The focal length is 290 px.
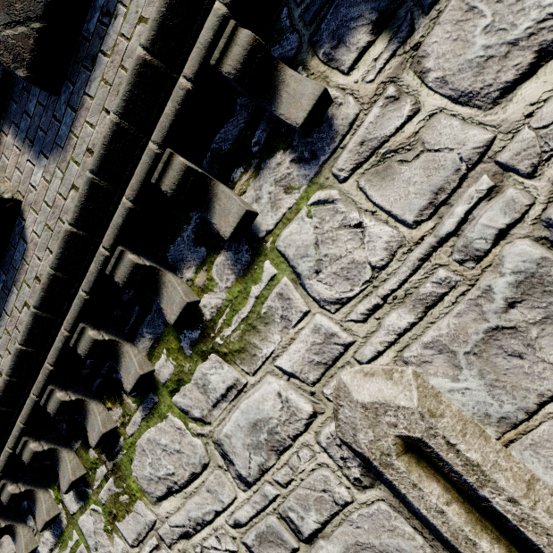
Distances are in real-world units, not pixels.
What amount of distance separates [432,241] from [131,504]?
13.9 feet

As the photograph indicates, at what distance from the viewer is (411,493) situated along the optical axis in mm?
1954

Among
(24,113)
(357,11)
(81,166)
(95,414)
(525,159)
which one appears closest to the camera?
(525,159)

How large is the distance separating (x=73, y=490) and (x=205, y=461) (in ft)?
8.00

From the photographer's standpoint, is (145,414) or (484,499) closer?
(484,499)

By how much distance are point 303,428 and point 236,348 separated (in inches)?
34.5

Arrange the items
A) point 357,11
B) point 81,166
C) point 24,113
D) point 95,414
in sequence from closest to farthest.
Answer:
point 357,11 < point 81,166 < point 24,113 < point 95,414

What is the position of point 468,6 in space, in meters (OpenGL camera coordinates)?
(1.17, 1.65, -1.76)

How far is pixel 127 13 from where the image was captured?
7.38 feet

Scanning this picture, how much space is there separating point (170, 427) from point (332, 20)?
3.88 m

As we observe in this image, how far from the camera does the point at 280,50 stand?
226 centimetres

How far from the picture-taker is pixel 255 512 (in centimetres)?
263

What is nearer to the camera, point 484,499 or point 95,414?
point 484,499

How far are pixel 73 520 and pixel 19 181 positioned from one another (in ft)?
14.4

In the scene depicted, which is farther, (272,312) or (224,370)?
(224,370)

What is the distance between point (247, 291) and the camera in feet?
8.26

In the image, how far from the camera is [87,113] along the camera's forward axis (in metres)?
2.51

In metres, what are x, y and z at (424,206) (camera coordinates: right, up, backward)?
(0.99, 0.47, -1.92)

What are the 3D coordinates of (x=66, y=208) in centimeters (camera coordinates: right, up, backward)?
(-200, 65, -271)

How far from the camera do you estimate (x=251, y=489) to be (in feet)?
8.65

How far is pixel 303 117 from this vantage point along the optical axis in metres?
2.04

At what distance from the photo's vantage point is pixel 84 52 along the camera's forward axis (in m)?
2.47

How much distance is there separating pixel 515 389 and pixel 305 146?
2.16m
